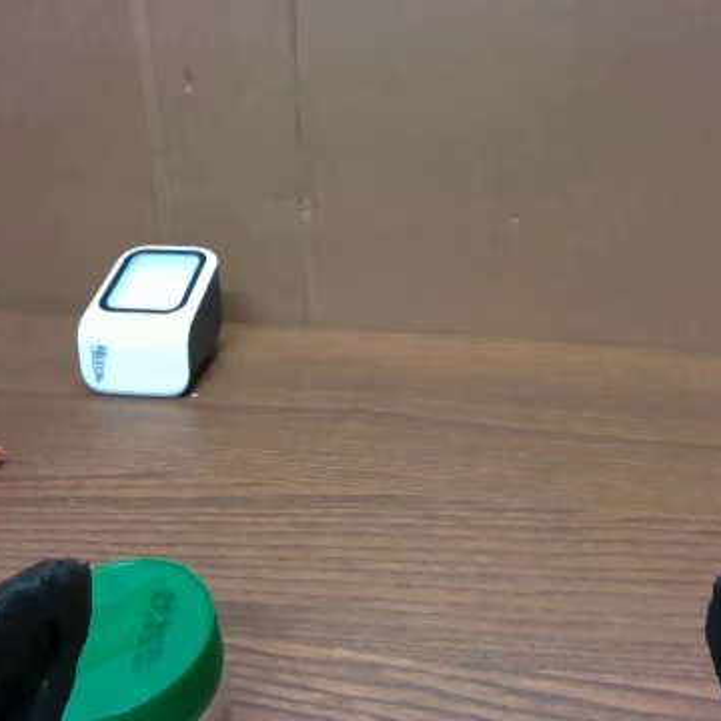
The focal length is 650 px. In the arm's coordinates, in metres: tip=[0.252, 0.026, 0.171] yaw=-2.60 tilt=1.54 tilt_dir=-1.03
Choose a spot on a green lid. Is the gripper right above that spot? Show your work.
Green lid: at (151, 663)
Going straight down, the gripper lands: below the image
Offset right in the image ≈ -0.076 m
Offset up in the image ≈ 0.066 m
Image right, in the arm's axes = (cos(yaw), sin(yaw)) = (cos(-2.60), sin(-2.60)) = (-0.857, -0.516)
Image up, in the arm's axes = (-sin(yaw), cos(yaw)) = (0.516, -0.857)
Move = offset right × image right + offset up × image up = -0.076 × (-0.857, -0.516) + 0.066 × (0.516, -0.857) = (0.099, -0.017) m
Goal = tip + move = (0.252, 0.026) + (0.099, -0.017) = (0.351, 0.009) m
Length of the move = √(0.099² + (-0.017)²) = 0.100 m
Lined up (within 0.02 m)? 0.100 ≥ 0.02, so no
